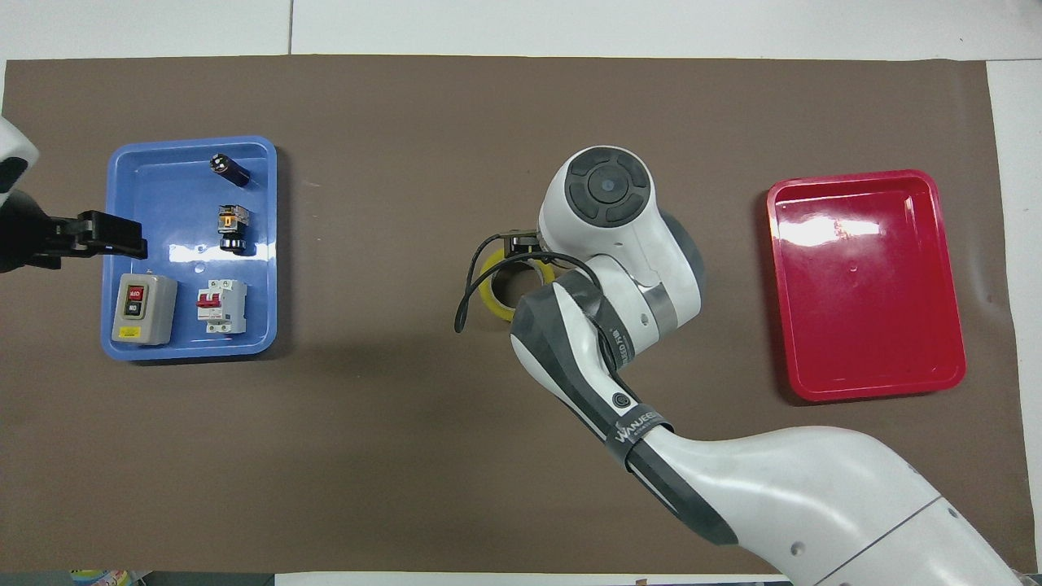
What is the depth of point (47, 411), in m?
0.841
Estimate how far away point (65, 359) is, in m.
0.847
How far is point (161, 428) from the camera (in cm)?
83.8
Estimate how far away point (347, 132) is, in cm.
88.6
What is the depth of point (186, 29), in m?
0.914
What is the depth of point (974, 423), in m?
0.839
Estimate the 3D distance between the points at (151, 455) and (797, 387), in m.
0.960
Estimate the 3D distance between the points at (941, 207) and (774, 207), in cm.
25.1
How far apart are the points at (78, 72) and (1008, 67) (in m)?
1.503
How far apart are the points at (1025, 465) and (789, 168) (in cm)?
55.4
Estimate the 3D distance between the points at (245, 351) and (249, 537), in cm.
27.0
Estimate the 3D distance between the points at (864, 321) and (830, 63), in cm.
41.4
